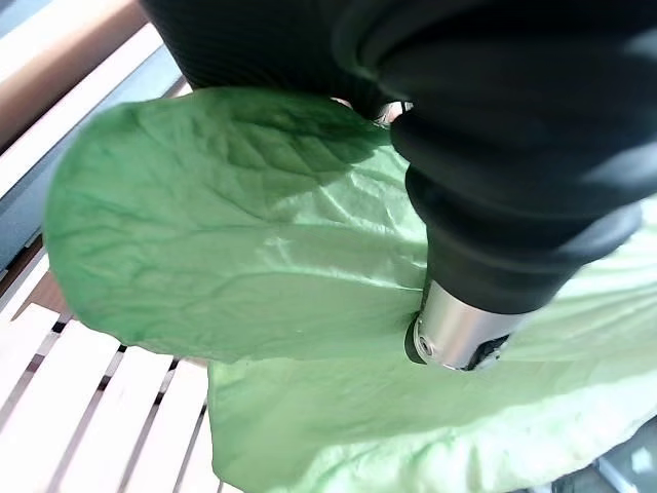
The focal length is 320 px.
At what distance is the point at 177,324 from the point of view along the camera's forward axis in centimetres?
10.3

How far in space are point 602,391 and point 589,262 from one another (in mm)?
130

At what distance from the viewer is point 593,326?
0.398ft

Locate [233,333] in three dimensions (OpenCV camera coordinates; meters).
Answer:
(-0.034, 0.022, 0.106)

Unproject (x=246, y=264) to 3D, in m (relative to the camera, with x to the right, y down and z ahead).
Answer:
(-0.026, 0.000, 0.095)

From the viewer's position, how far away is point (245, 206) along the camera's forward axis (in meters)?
0.090

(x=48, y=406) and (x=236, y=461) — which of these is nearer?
(x=236, y=461)

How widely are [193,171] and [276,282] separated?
0.039m

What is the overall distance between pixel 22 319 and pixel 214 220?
40.7 cm

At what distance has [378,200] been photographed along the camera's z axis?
9.2 cm

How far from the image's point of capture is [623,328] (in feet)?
0.404

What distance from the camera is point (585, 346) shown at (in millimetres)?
127

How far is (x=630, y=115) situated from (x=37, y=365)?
0.501 meters

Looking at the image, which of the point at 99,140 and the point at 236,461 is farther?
the point at 236,461

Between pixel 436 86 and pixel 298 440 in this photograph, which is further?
pixel 298 440

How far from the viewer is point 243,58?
2.88 inches

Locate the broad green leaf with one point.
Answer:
(246, 235)

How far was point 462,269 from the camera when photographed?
72 mm
